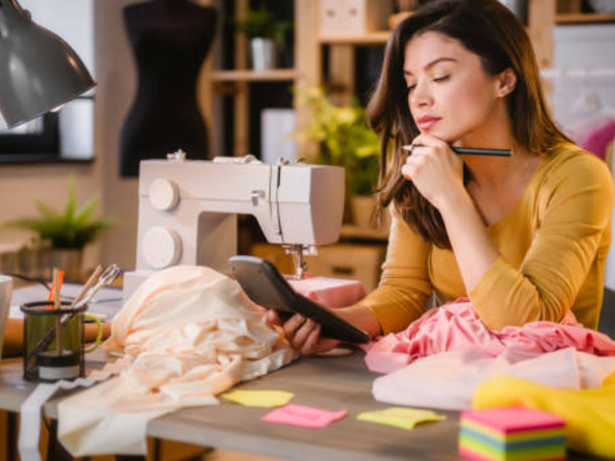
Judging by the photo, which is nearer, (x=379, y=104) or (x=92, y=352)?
(x=92, y=352)

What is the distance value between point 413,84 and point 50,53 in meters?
0.68

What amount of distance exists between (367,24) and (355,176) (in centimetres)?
69

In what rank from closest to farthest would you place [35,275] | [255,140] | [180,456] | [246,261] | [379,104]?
[246,261], [379,104], [180,456], [35,275], [255,140]

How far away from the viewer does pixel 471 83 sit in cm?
173

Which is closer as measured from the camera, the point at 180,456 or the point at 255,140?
the point at 180,456

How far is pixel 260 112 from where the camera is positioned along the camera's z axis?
5.03 meters

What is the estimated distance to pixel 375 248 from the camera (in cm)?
425

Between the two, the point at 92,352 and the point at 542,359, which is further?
the point at 92,352

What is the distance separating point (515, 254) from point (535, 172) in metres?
0.16

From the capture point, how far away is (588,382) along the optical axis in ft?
3.95

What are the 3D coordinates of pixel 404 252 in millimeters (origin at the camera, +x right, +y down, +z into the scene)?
(193, 44, 1885)

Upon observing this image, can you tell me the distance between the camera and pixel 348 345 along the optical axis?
1.65 metres

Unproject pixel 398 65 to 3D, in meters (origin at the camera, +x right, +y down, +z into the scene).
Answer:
(0.18, -0.32, 1.86)

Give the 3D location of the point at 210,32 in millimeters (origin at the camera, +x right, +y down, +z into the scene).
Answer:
(-399, -813, 3915)

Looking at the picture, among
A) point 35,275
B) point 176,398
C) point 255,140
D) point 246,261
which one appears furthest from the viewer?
point 255,140

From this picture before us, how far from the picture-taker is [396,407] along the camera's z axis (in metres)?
1.25

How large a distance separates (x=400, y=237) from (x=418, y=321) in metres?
0.30

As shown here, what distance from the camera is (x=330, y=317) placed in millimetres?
1514

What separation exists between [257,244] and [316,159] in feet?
2.00

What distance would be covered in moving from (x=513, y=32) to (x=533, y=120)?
0.17 meters

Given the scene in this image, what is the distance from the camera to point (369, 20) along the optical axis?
14.1 feet

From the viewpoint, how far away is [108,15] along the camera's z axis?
4344 millimetres
